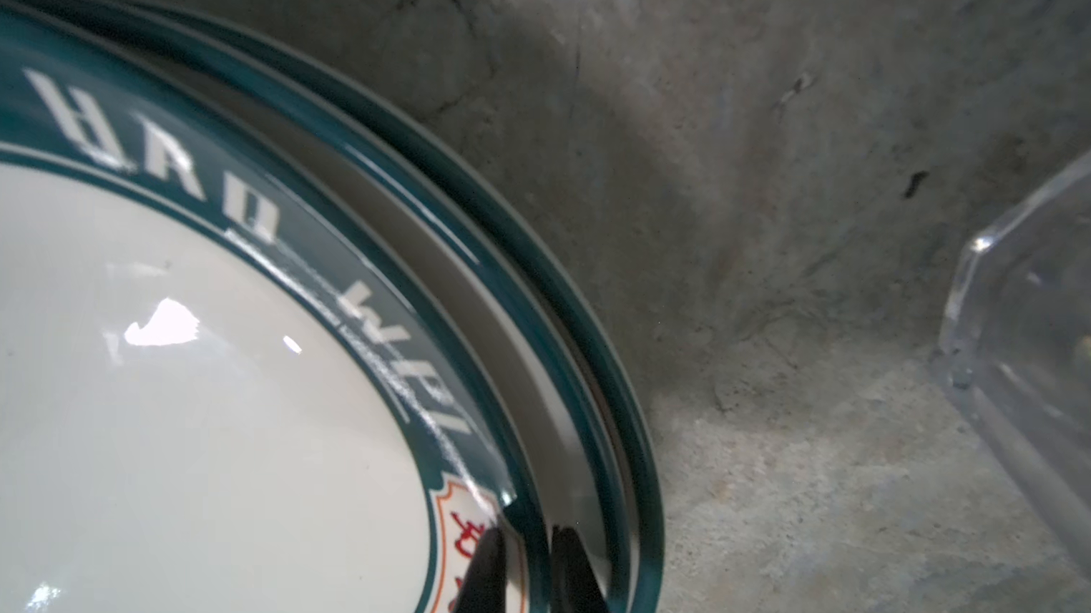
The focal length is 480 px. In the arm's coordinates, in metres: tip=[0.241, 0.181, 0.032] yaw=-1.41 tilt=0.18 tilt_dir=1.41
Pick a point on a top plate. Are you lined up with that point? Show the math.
Top plate: pixel (59, 223)
Going straight down, the gripper lands at: (539, 450)
Gap right in the picture ≈ -0.080 m
Gap up in the picture ≈ 0.059 m
Picture right, in the arm's axes = (cos(yaw), sin(yaw)) = (cos(-1.41), sin(-1.41)) = (0.160, -0.987)
Picture up, in the arm's axes = (-sin(yaw), cos(yaw)) = (0.987, 0.160)
Move = gap right × picture right + gap up × picture up = -0.080 × (0.160, -0.987) + 0.059 × (0.987, 0.160) = (0.045, 0.088) m
Goal = tip + move = (0.241, 0.181) + (0.045, 0.088) = (0.286, 0.269) m
Distance to move = √(0.045² + 0.088²) = 0.099 m
Lined up (within 0.02 m)? 0.099 ≥ 0.02, so no
